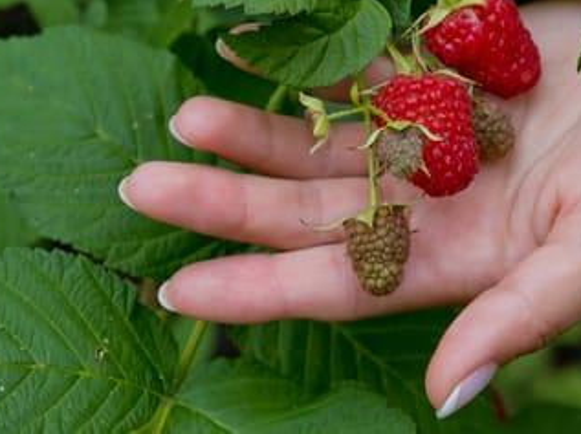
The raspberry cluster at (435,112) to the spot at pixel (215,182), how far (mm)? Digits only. 59
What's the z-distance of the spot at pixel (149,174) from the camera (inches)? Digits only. 15.8
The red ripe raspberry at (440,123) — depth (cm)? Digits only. 38.5
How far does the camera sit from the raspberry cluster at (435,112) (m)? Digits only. 0.385
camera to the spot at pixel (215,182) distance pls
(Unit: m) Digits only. 0.408
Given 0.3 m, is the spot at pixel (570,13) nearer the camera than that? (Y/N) N
